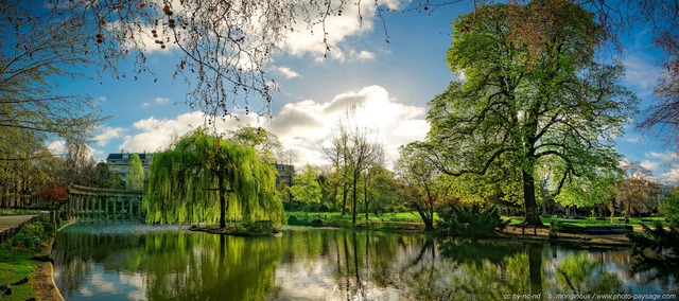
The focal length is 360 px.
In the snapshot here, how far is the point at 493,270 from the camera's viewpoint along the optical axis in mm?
11602

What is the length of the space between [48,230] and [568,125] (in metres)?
28.6

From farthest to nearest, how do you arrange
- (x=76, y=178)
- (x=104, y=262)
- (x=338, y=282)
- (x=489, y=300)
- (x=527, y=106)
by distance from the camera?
(x=76, y=178) → (x=527, y=106) → (x=104, y=262) → (x=338, y=282) → (x=489, y=300)

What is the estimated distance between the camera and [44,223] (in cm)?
2022

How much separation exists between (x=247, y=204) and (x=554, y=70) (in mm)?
19865

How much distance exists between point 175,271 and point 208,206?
1319 centimetres

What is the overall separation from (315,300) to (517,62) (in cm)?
1890

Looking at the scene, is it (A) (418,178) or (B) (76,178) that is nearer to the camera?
(A) (418,178)

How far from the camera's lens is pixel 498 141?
21.1 metres

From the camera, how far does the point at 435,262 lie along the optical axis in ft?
44.1

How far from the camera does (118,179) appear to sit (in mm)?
63562

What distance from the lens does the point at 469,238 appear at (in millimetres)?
21344

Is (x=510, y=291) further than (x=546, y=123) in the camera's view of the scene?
No

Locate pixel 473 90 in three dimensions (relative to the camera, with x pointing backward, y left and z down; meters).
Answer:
(-21.75, -8.21, -3.67)

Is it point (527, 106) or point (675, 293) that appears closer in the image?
point (675, 293)

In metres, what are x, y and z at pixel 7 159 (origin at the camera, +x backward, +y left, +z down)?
(-10.88, 10.15, 0.28)

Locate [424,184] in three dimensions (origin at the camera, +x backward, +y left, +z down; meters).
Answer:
(-25.66, -6.16, 2.49)

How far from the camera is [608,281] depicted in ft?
32.6

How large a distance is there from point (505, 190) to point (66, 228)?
3503 cm

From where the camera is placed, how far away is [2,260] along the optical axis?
31.1 feet

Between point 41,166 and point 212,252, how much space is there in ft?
23.1

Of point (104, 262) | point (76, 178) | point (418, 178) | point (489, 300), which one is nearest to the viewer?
point (489, 300)

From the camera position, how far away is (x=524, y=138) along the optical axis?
21.1 metres
